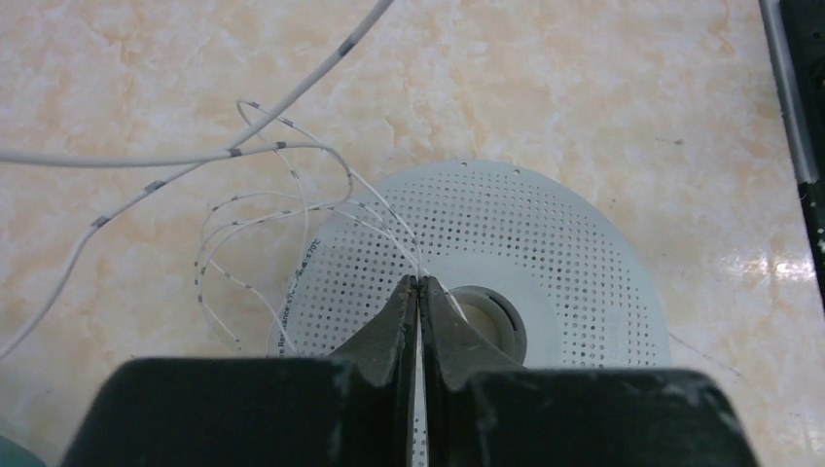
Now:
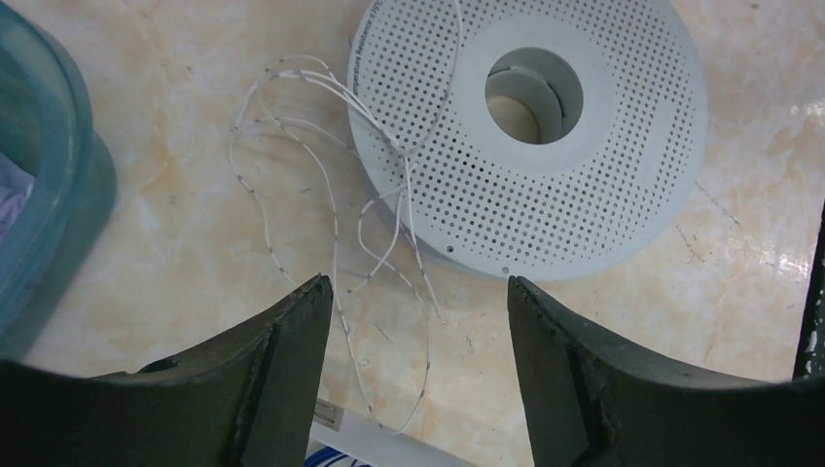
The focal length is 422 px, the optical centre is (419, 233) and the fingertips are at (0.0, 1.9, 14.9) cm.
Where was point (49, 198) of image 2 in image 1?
out of view
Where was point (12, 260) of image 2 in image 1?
out of view
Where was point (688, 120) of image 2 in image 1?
[642, 312]
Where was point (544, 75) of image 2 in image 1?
[491, 297]
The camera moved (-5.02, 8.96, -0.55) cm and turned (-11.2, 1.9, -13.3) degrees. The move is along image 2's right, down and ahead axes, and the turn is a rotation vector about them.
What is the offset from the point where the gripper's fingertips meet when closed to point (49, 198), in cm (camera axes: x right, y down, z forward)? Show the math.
Match in image 1: out of view, so can't triangulate
Depth ≈ 18.0 cm
Right of the camera ≈ -16.0 cm
Down from the camera ≈ -1.5 cm
Offset = (right, down, depth) - fingertips = (-16.0, -1.5, 18.0) - (0.0, 1.9, 14.9) = (-16.0, -3.4, 3.1) cm
Between the fingers? no
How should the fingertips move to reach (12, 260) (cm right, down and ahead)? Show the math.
Match in image 1: out of view, so can't triangulate
Depth ≈ 17.5 cm
Right of the camera ≈ -17.1 cm
Down from the camera ≈ 1.1 cm
Offset = (right, down, depth) - fingertips = (-17.1, 1.1, 17.5) - (0.0, 1.9, 14.9) = (-17.1, -0.8, 2.6) cm
Between the fingers? no
